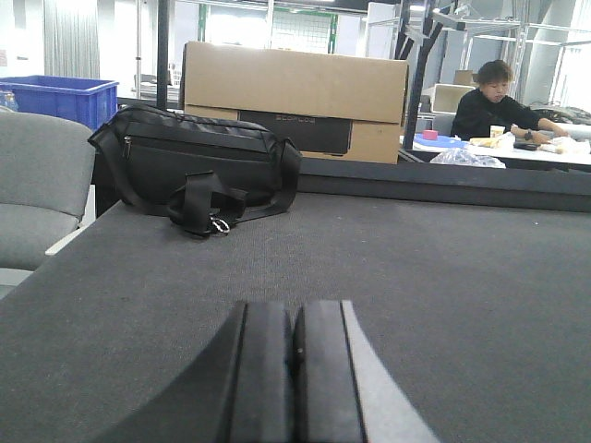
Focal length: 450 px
The blue bin seen at column 55, row 97 lies at a distance from the grey padded seat seen at column 36, row 184 of about 343 millimetres.
Looking through the camera, the grey padded seat seen at column 36, row 184 is about 1103 millimetres away.
Taking depth into account, pixel column 419, row 27 and pixel column 207, row 54 are 991 millimetres apart.
Comparing the blue bin seen at column 55, row 97 and pixel column 401, row 123, the smaller distance from the camera belongs to pixel column 401, row 123.
Depth comparison of pixel column 419, row 27 and pixel column 207, row 54: the farther is pixel column 419, row 27.
In camera coordinates, pixel column 289, row 379 has a depth of 81 millimetres.
Measured from the camera, pixel column 151, row 389 is 345 millimetres away.
